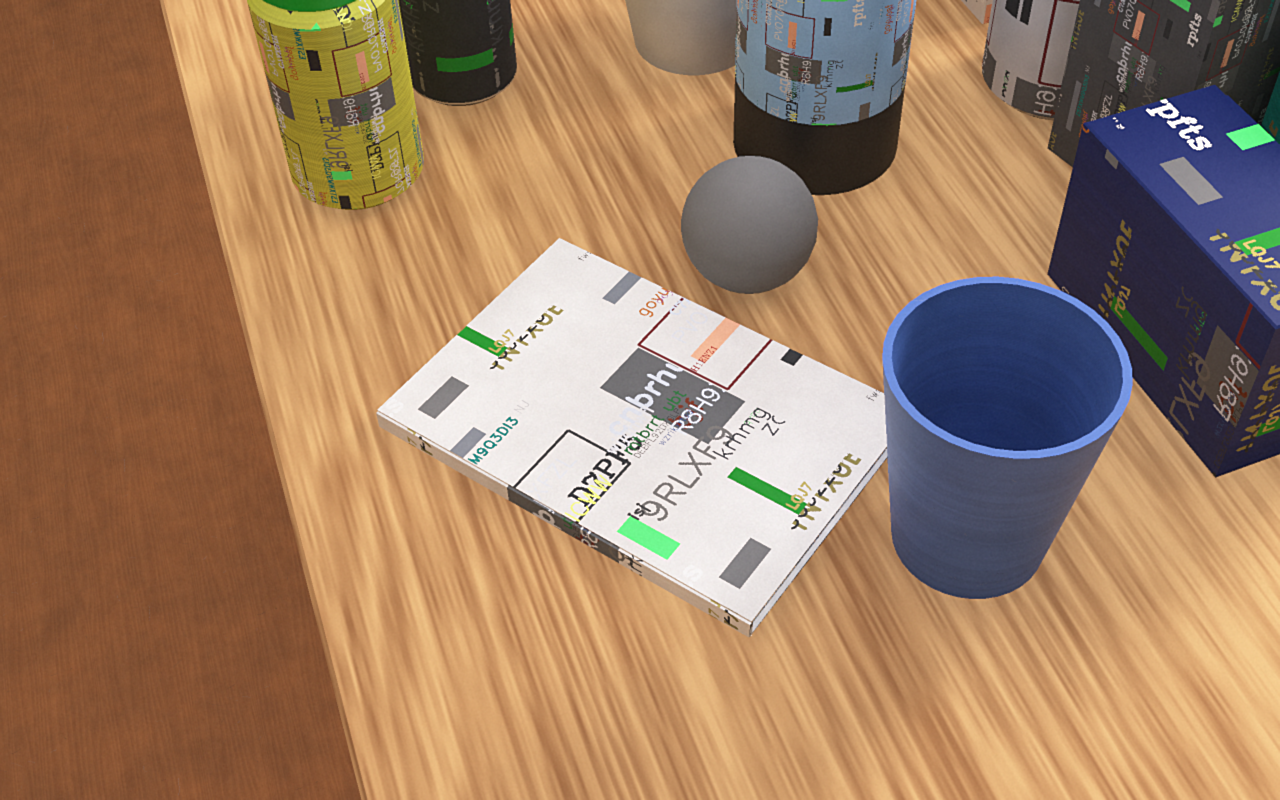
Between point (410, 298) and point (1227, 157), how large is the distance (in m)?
0.331

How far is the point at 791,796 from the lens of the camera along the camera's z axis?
51.2 cm

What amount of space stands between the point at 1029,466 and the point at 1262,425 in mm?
143

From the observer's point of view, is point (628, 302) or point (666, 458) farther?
point (628, 302)

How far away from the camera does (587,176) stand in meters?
0.716

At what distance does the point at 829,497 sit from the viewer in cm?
58.1

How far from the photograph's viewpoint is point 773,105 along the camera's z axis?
26.59 inches

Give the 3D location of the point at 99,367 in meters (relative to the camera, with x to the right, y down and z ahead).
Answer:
(-0.652, -0.039, 1.892)

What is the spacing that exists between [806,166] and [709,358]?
11.7 centimetres

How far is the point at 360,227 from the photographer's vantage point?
27.46 inches

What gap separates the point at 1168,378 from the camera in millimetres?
603

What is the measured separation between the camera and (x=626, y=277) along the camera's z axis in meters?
0.659

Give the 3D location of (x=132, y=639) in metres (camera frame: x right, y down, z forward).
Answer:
(-0.529, 0.250, 1.636)

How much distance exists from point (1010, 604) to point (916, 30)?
342 mm

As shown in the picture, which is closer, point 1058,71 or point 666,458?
point 666,458

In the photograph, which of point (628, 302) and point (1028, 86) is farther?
point (1028, 86)

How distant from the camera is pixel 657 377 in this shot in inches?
24.48
